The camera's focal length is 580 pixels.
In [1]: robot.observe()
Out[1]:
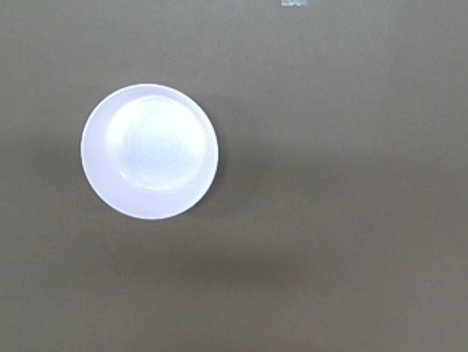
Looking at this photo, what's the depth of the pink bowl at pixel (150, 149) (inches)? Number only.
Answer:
21.8
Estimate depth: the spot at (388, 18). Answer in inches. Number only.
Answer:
20.9
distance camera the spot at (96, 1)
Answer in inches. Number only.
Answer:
20.7
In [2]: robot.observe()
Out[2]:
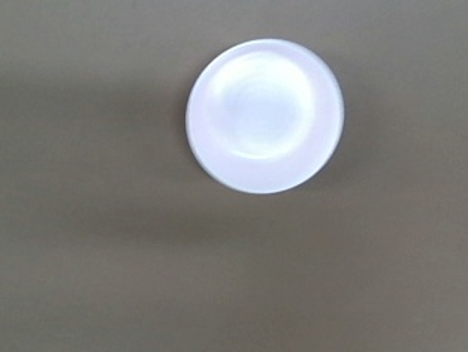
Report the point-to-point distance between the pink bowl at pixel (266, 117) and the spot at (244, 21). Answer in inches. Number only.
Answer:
3.1
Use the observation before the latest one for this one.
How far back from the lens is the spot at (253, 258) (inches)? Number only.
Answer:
22.9
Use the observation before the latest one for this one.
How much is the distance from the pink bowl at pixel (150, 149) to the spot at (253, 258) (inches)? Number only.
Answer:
5.9
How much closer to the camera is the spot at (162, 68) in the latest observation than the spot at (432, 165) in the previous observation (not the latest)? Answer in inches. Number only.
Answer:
3.3
